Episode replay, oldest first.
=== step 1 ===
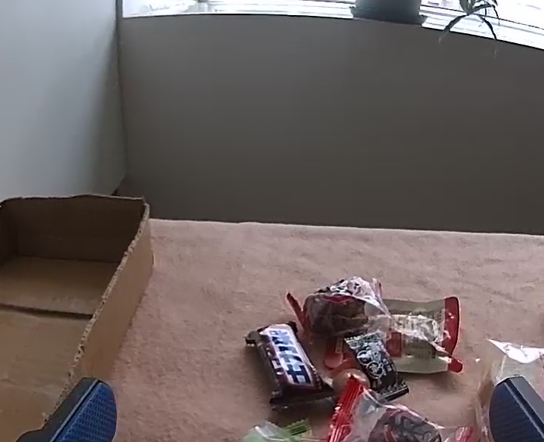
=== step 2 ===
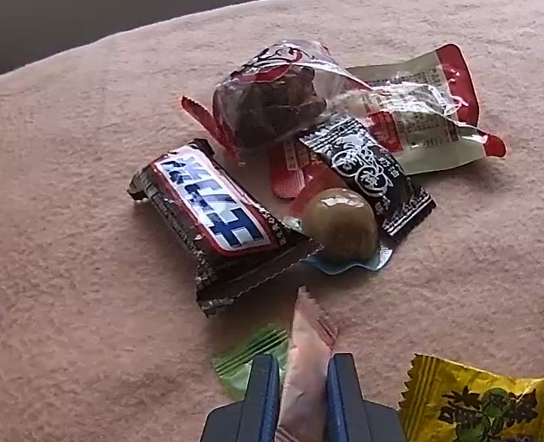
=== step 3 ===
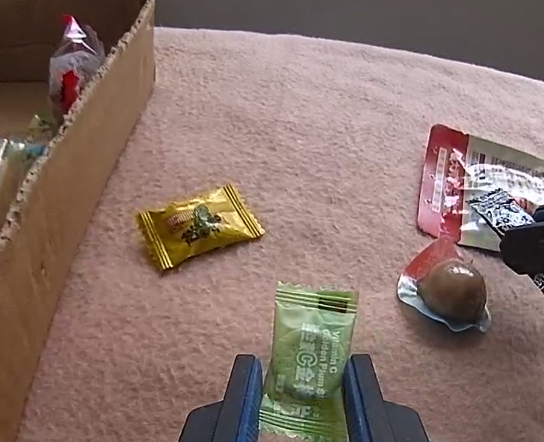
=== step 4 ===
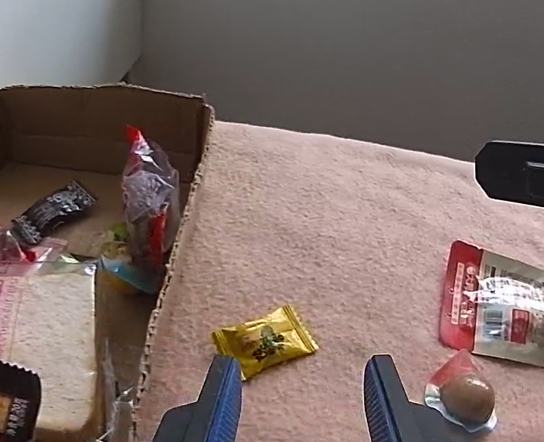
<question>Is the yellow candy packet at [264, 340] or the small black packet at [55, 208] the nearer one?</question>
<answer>the yellow candy packet</answer>
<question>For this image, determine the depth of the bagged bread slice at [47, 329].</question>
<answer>173 millimetres</answer>
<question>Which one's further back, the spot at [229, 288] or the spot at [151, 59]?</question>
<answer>the spot at [151, 59]</answer>
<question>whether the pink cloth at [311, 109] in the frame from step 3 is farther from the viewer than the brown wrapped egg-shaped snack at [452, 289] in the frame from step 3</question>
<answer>yep</answer>
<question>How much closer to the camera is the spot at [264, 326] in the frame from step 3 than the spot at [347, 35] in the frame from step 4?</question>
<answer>549 millimetres</answer>
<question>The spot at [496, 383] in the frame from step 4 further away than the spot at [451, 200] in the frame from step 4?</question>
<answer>nope</answer>
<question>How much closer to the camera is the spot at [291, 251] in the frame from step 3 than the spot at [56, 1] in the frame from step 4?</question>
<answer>229 millimetres</answer>
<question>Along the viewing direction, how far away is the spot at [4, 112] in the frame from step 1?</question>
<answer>463 millimetres</answer>
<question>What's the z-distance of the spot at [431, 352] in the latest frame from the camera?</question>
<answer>232 millimetres</answer>
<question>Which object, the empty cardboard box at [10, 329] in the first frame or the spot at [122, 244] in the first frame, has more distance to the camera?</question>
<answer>the spot at [122, 244] in the first frame</answer>
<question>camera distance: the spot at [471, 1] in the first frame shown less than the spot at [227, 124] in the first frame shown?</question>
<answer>yep</answer>
